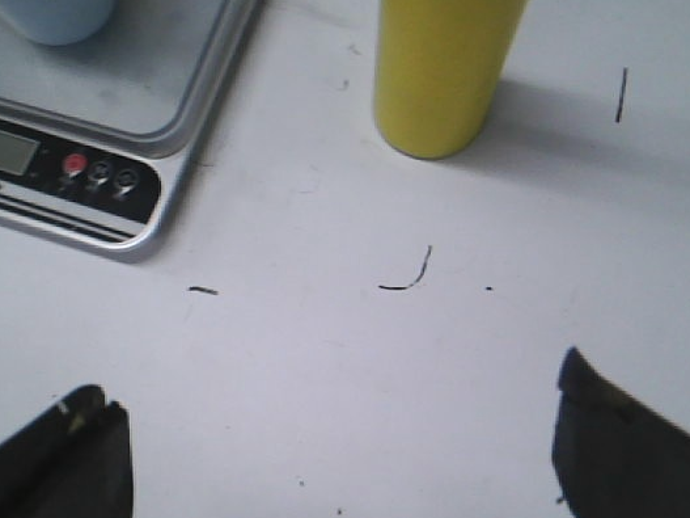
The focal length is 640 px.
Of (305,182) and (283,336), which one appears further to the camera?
(305,182)

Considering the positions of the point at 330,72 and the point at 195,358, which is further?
the point at 330,72

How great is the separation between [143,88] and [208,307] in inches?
4.69

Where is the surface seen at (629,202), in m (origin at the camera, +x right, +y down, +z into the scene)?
(0.153, -0.031, 0.356)

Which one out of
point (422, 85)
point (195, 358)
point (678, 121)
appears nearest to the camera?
point (422, 85)

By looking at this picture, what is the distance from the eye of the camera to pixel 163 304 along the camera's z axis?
13.04 inches

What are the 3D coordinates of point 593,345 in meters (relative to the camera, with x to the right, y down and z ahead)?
(0.124, 0.043, 0.327)

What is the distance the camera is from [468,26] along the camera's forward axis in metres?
0.258

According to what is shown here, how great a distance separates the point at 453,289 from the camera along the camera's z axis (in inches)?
13.25

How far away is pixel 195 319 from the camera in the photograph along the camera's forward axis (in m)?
0.329

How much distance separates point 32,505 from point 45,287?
0.276 meters

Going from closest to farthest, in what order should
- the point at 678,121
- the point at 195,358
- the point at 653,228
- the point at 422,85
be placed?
the point at 422,85, the point at 195,358, the point at 653,228, the point at 678,121

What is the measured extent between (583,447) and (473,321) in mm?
227

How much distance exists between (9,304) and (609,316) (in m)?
0.306

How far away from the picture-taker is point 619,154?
1.201 ft

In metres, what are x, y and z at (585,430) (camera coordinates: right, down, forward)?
(0.038, 0.027, 0.104)

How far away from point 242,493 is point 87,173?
0.179 m

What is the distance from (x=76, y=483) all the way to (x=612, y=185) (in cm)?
33.1

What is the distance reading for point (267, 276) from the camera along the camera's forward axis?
33.8cm

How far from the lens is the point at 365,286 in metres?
0.336

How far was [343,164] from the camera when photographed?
14.22 inches

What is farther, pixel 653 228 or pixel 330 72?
pixel 330 72

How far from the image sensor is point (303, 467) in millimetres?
305
